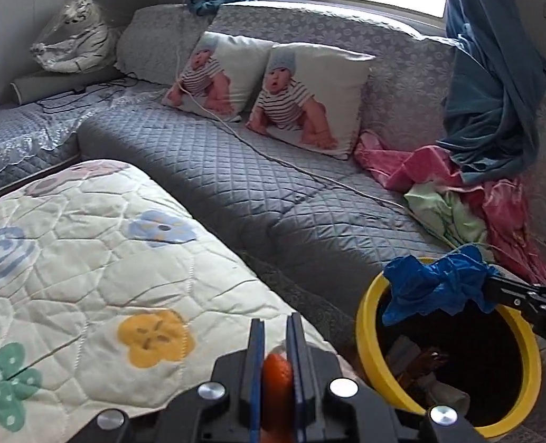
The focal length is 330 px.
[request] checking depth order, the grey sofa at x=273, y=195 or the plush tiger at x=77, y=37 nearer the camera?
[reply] The grey sofa is nearer the lens.
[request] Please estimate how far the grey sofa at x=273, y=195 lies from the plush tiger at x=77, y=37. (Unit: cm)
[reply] About 176.6 cm apart.
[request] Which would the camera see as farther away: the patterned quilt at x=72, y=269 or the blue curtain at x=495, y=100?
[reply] The blue curtain, I'd say.
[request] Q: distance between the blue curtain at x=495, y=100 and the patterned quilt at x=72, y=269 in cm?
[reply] Straight line: 104.3 cm.
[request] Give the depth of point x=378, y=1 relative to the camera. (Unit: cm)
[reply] Approximately 133.6 cm.
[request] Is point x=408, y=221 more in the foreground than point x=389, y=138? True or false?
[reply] True
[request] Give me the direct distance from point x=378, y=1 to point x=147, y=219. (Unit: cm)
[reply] It comes to 164.9 cm.
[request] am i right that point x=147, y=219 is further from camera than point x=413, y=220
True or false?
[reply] False
